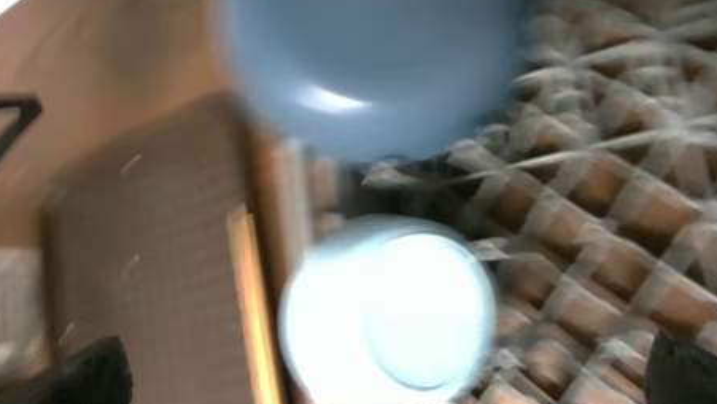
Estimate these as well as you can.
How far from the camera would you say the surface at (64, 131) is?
Somewhere near 60.1 centimetres.

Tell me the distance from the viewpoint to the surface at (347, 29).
It's about 27.2 centimetres away.

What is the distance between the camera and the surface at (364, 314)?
That's 25.8 centimetres.

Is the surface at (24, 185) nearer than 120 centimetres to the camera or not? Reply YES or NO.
YES

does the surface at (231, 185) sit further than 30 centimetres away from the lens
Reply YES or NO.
YES

